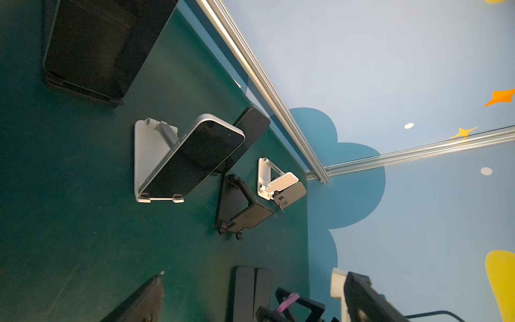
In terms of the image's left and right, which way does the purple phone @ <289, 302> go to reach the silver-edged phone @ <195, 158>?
left
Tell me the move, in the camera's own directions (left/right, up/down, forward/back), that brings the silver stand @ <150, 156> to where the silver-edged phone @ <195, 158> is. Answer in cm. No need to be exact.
right: 8cm, down: 1cm, back: 5cm
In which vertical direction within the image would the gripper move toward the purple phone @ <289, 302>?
down
